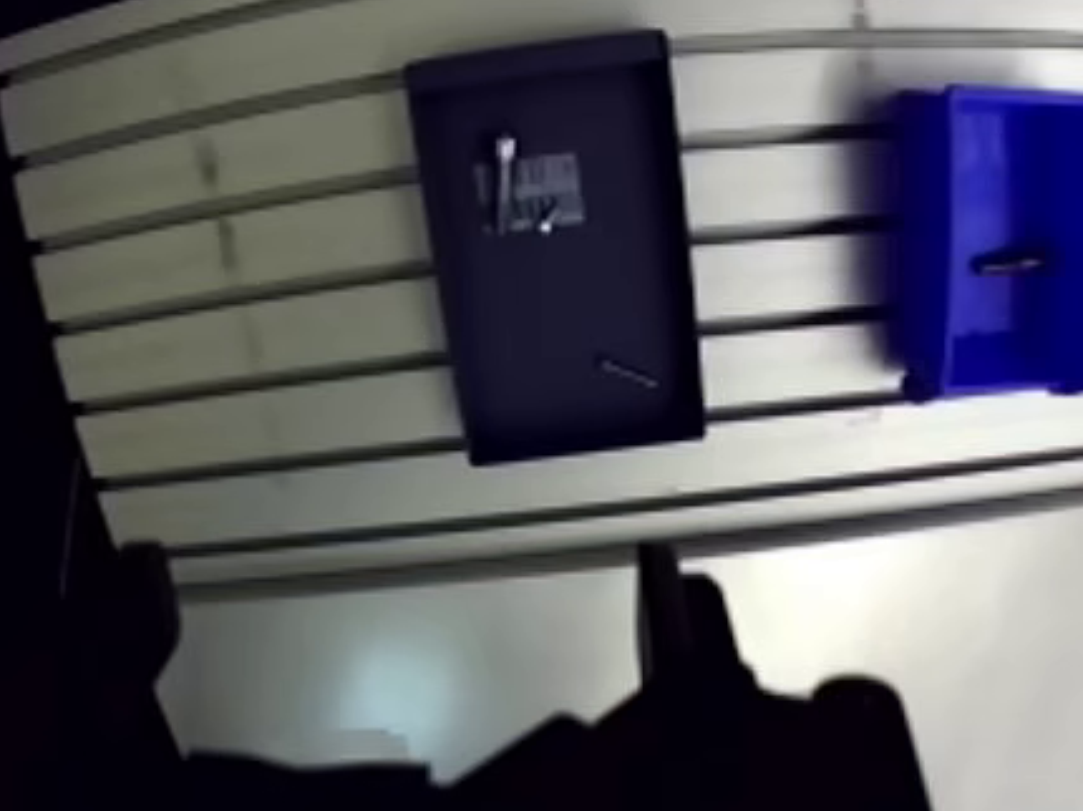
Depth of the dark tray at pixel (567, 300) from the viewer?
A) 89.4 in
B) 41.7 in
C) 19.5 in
C
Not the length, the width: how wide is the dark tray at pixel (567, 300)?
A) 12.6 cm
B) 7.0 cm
A
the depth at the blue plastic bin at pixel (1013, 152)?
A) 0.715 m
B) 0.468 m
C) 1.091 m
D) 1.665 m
B
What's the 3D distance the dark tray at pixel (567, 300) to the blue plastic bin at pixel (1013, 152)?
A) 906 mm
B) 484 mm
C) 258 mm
C
